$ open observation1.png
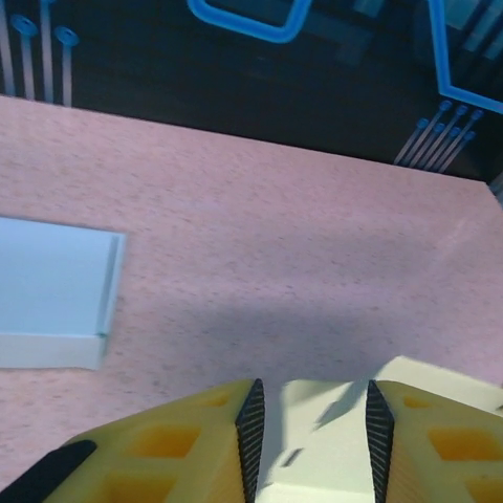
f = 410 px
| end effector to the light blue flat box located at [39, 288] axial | 18.0 centimetres |
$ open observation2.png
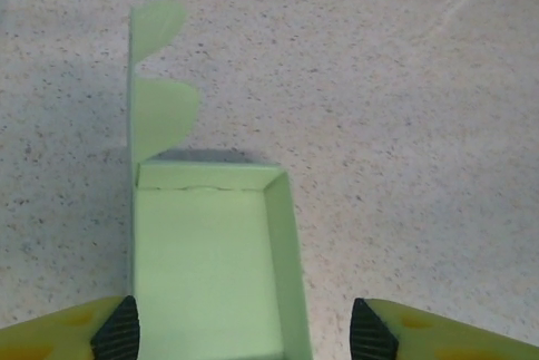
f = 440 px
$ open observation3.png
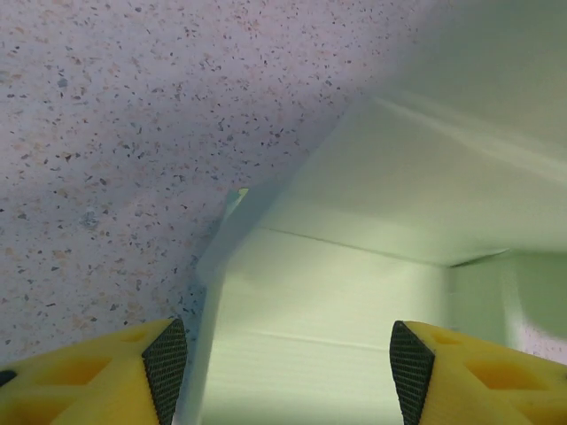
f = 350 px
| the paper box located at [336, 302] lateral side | right |
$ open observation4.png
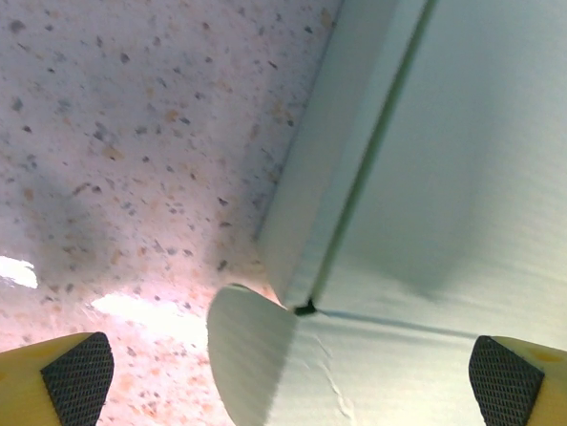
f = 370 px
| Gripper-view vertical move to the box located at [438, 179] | up |
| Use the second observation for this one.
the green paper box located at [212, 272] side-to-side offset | 2.3 centimetres left |
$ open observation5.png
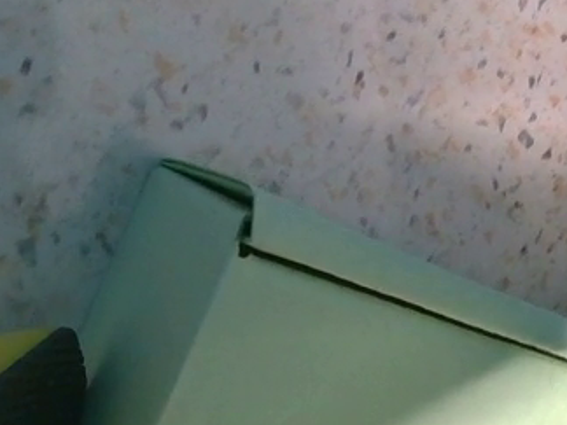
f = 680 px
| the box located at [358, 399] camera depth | 9.0 centimetres |
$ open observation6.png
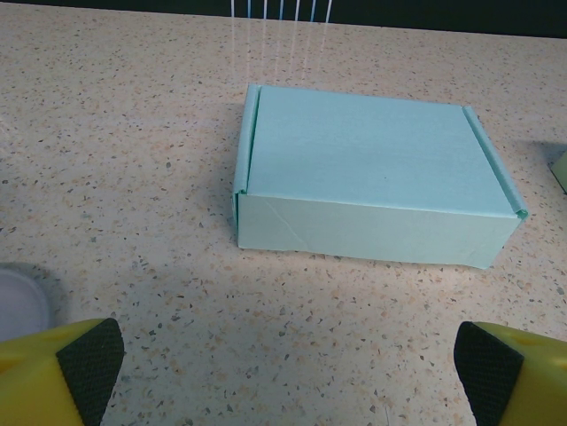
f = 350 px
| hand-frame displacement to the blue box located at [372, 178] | 4.4 centimetres right, then 0.6 centimetres up, then 10.5 centimetres forward |
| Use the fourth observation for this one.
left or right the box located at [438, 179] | right |
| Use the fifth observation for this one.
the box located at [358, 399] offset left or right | 0.1 centimetres left |
